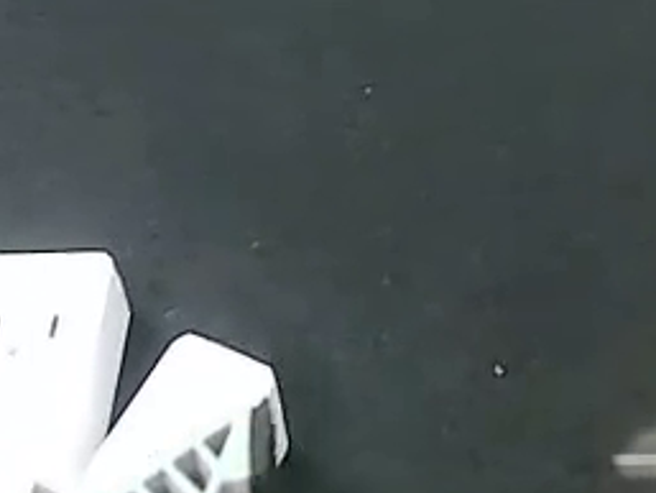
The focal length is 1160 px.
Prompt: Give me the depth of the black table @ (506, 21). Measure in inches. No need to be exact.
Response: It's roughly 13 inches from the lens.

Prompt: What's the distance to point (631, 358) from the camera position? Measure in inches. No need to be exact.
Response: Around 10 inches.

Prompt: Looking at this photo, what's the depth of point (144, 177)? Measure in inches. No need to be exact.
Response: Around 11 inches.

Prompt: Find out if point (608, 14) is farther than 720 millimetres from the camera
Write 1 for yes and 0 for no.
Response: 0

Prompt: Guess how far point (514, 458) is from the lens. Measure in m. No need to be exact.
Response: Close to 0.23 metres.

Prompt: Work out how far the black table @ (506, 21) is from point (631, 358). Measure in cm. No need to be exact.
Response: Somewhere around 12 centimetres.

